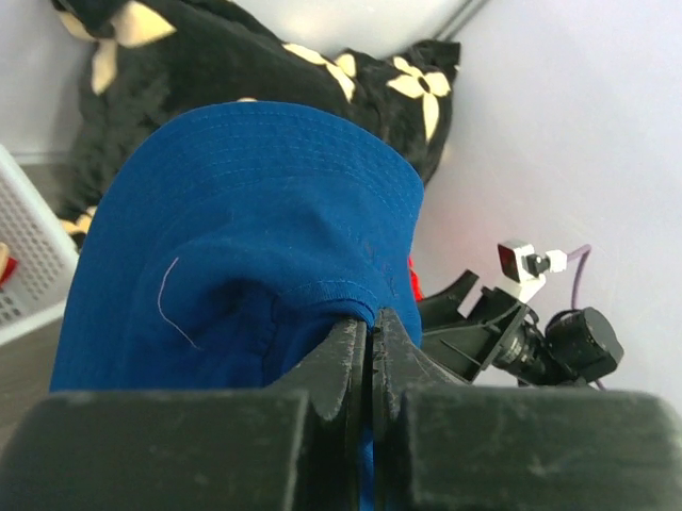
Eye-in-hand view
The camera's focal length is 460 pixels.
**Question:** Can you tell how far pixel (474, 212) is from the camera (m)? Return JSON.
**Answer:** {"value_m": 0.904}

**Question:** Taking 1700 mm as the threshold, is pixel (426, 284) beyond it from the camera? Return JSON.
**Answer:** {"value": false}

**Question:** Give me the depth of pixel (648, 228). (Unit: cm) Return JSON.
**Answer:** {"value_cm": 70.3}

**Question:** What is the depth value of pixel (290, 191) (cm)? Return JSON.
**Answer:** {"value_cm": 16.7}

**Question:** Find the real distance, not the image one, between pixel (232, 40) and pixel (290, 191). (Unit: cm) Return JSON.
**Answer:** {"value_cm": 44.5}

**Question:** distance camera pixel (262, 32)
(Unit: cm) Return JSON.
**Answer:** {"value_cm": 61.8}

